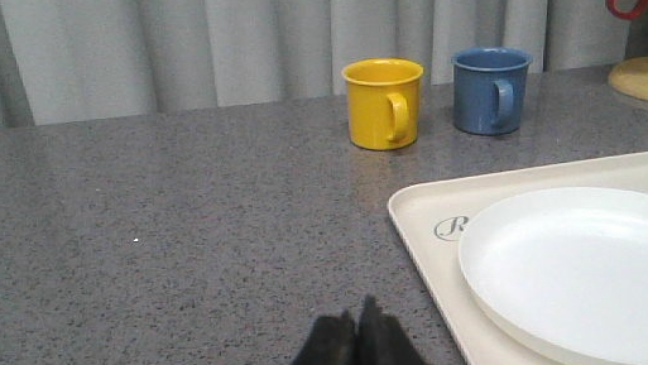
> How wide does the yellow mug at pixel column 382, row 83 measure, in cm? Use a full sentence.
The yellow mug at pixel column 382, row 83 is approximately 6.7 cm in width.
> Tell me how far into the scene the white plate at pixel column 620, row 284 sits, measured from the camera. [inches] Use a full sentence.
The distance from the camera to the white plate at pixel column 620, row 284 is 15.2 in.
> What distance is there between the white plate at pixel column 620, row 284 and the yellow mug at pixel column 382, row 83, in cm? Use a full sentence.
From the white plate at pixel column 620, row 284 to the yellow mug at pixel column 382, row 83 it is 27.2 cm.
